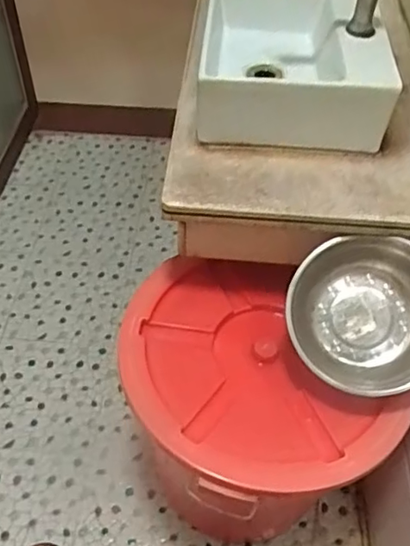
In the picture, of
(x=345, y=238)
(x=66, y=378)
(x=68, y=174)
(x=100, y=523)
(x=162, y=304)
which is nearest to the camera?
(x=345, y=238)

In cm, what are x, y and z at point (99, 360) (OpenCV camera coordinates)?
(-26.9, 22.3, 140.2)

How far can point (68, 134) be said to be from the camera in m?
2.00

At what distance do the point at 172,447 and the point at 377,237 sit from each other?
421mm

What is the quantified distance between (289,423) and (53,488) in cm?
63.4

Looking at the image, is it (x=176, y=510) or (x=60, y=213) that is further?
(x=60, y=213)

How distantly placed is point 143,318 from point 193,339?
89mm

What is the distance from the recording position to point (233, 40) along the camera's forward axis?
1041 mm

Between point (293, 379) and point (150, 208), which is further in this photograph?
point (150, 208)

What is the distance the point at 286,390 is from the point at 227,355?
108 mm

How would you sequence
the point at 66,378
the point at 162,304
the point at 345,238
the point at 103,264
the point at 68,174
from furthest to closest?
the point at 68,174, the point at 103,264, the point at 66,378, the point at 162,304, the point at 345,238

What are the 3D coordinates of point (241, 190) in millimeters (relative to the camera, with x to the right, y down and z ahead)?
(53, -122, 832)

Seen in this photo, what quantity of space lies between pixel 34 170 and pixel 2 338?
67.4 cm

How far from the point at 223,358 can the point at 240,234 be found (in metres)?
0.21

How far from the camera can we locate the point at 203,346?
35.71 inches

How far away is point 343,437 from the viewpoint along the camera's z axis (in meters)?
0.80

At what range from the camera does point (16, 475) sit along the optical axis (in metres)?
1.20

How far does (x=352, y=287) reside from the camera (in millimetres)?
876

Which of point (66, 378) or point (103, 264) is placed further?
point (103, 264)

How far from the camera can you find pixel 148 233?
5.605ft

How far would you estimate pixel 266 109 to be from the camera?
0.83m

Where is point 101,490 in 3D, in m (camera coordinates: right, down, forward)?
(-0.225, 0.473, 1.185)

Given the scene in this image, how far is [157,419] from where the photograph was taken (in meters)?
0.80
